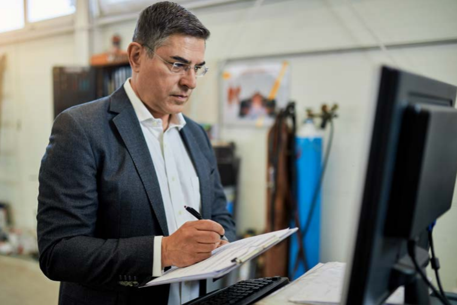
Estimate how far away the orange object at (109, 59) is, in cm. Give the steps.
Edges: (89, 61), (127, 56)
Actual size ≈ 35.1 cm
Size in the image = sqrt((127 - 89)^2 + (61 - 56)^2) = 38 px
Focal length ≈ 400 px
Distance = focal length * actual size / size in the image = 400 * 35.1 / 38 = 369.5 cm
